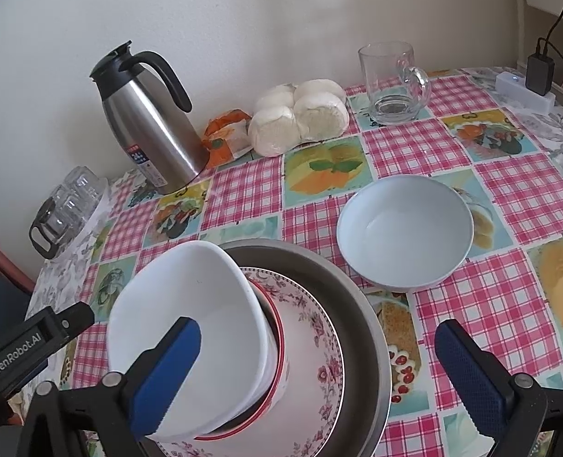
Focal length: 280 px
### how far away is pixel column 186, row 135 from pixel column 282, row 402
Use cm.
43.7 cm

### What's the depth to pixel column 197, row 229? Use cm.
39.5 cm

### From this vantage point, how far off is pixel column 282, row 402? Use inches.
7.3 in

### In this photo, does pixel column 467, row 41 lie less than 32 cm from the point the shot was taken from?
No

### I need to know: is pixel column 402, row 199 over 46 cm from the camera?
No

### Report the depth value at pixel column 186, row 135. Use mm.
461 mm

